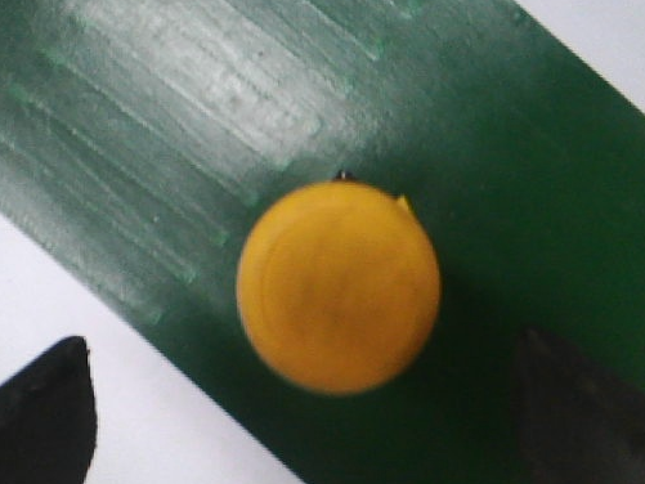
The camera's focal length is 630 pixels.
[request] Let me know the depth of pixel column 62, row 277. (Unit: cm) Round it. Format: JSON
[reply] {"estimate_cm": 26}
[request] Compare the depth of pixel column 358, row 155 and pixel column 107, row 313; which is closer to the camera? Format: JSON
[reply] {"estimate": "pixel column 358, row 155"}
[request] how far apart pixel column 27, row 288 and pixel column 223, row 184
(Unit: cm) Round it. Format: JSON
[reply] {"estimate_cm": 13}
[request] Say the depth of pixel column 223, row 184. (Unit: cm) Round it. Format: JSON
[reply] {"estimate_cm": 19}
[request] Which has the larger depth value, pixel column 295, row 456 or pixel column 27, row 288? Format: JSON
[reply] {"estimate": "pixel column 27, row 288"}
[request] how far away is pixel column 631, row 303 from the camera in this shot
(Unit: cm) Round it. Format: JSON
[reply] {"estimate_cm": 19}
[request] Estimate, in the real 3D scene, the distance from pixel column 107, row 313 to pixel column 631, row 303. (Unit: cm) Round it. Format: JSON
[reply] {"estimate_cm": 20}
